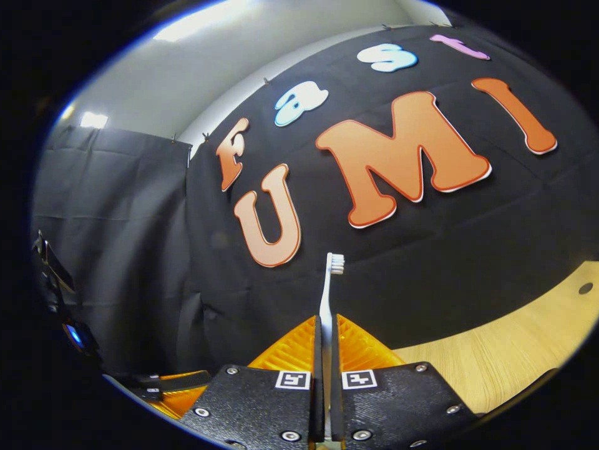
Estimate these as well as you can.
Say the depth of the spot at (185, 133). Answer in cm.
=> The depth is 143.8 cm.
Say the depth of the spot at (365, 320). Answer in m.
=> Close to 0.440 m.
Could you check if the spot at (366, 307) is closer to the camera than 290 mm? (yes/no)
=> No
